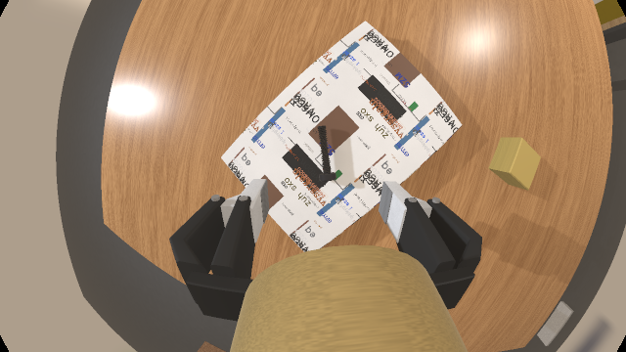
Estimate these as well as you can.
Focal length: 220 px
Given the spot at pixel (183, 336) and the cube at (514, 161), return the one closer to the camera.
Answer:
cube at (514, 161)
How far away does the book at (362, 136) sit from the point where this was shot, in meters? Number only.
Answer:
0.191
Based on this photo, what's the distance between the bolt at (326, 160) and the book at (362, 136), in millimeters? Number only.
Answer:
40
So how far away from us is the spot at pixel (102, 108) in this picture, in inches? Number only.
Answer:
56.1
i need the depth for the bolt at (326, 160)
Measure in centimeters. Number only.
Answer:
18.8
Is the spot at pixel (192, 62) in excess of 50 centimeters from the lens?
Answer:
no
